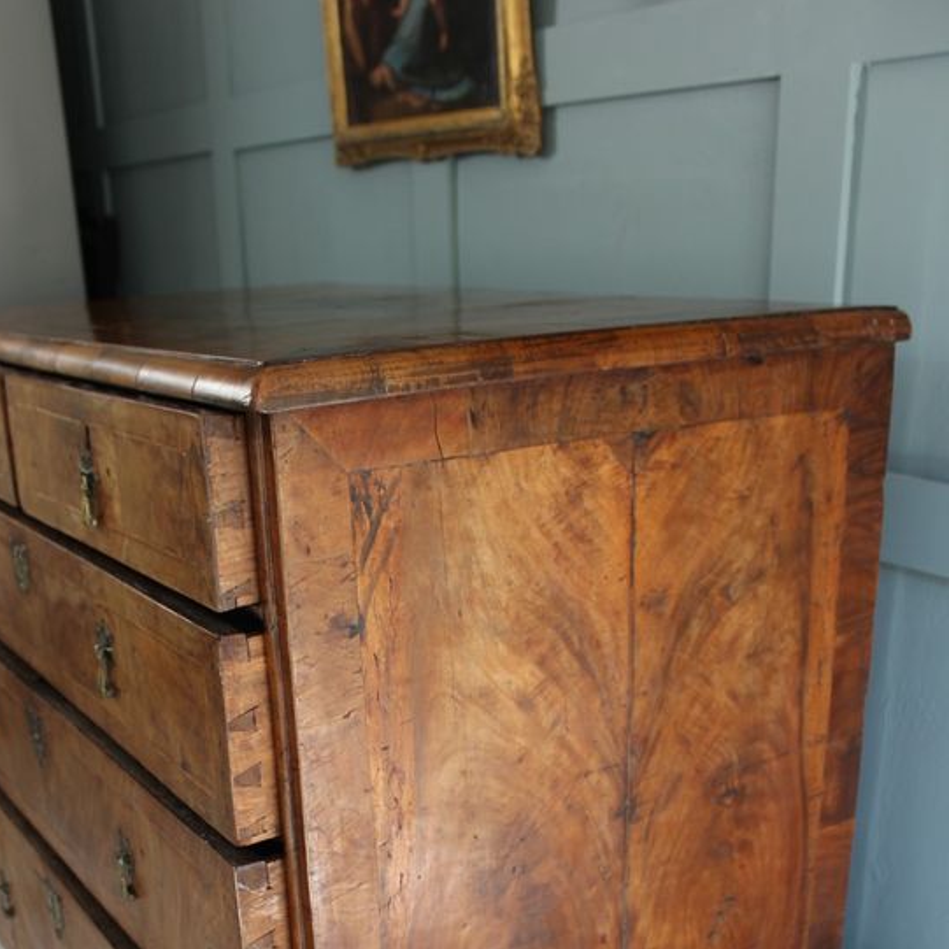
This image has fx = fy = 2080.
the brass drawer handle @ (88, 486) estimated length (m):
0.08
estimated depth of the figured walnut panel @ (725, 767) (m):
1.79
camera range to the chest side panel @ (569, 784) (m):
1.71
